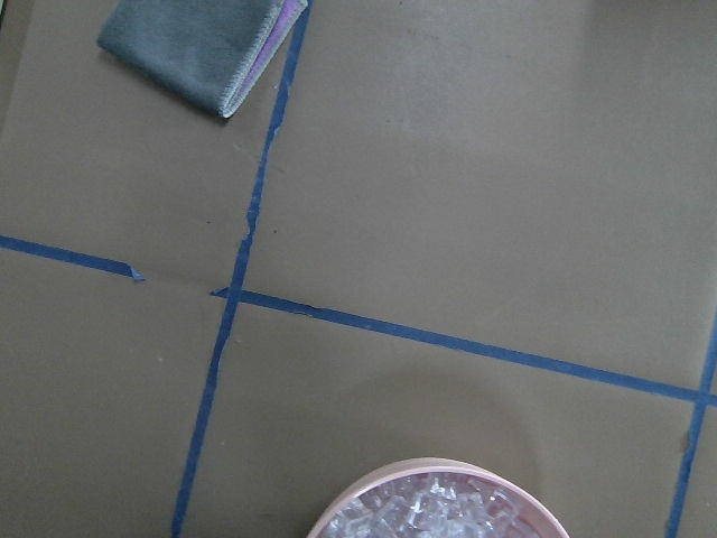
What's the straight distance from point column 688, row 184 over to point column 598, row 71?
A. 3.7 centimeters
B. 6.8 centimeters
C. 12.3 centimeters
C.
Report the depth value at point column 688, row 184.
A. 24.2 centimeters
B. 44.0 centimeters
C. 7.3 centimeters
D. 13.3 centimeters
B.
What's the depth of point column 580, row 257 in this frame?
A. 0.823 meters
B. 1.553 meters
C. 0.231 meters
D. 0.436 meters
D.
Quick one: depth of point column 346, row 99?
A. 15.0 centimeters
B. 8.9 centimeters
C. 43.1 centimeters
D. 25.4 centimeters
C.
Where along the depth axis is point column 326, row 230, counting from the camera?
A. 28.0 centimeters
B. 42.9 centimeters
B.
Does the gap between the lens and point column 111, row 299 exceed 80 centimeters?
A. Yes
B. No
B.
